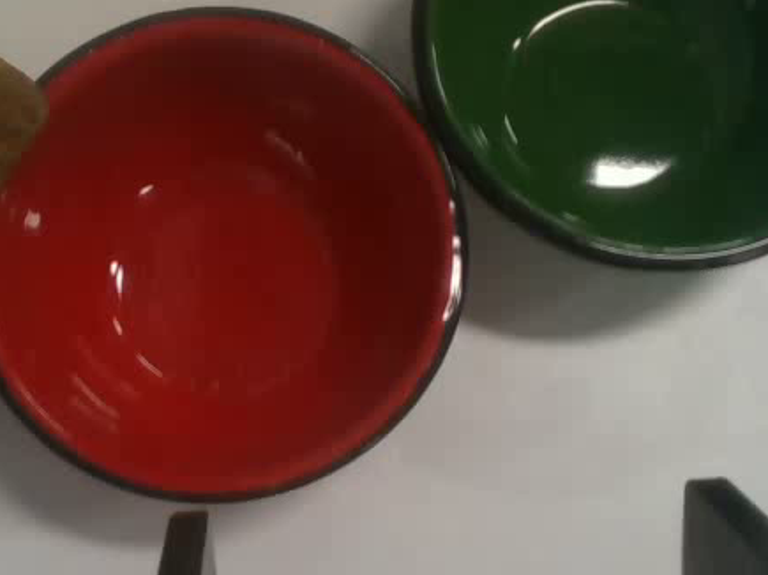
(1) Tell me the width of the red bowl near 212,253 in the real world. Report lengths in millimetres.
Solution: 147
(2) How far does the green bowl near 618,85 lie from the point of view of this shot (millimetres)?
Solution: 385
